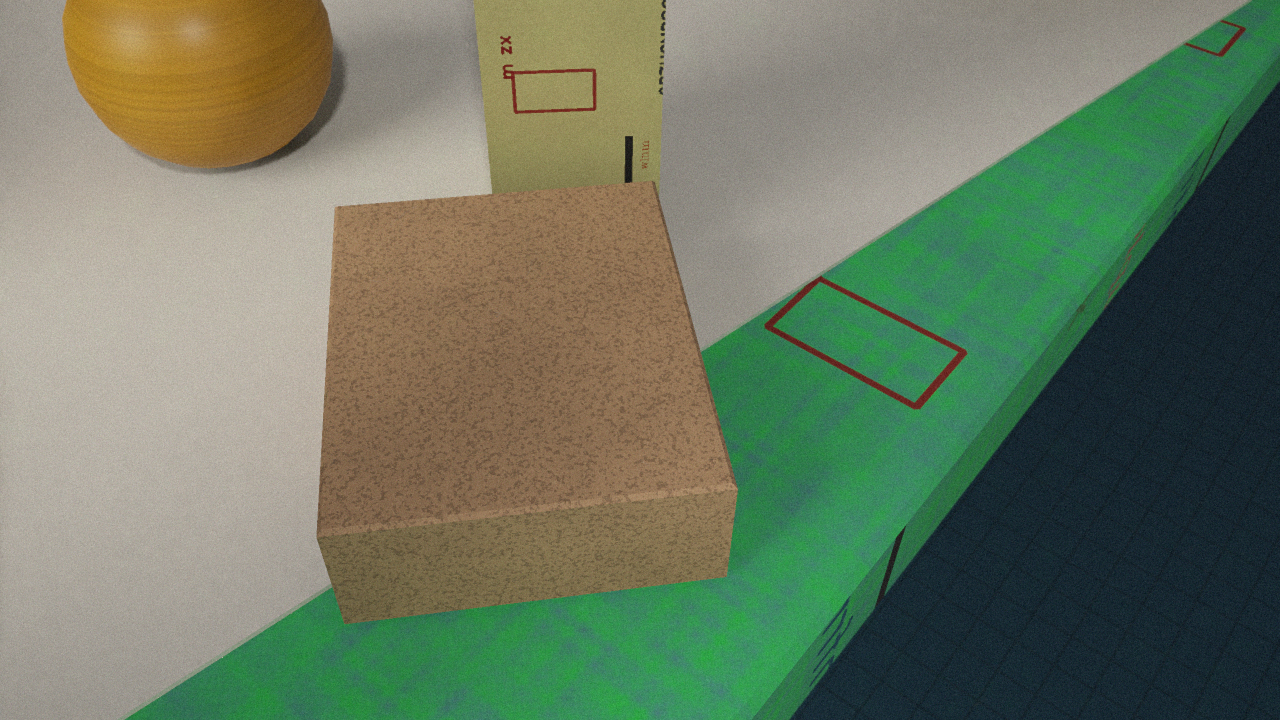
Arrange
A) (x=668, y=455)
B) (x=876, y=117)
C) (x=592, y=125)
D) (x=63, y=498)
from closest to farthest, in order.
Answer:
(x=668, y=455) → (x=63, y=498) → (x=592, y=125) → (x=876, y=117)

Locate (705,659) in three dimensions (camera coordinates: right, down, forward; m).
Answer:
(0.011, 0.050, 0.188)

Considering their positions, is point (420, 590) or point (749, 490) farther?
point (749, 490)

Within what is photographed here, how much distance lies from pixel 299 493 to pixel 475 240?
2.31 inches

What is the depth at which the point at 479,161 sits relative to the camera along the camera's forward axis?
0.929ft

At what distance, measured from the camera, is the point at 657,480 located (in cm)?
17.9

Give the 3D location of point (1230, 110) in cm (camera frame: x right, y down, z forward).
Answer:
(16.3, -6.9, 31.0)

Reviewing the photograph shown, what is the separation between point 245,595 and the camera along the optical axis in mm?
194

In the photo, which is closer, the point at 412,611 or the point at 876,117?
the point at 412,611

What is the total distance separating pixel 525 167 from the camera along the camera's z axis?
0.240m

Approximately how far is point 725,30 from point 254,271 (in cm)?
15.7

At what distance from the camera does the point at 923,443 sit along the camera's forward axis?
0.222 meters

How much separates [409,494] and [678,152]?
14.1cm

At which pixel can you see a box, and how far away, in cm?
(514, 405), 19.0 cm

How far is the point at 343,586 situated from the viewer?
182 millimetres

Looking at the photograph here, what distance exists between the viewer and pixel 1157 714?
115.0 cm

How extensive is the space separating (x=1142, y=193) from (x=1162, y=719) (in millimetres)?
1042

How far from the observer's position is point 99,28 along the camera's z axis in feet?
0.791
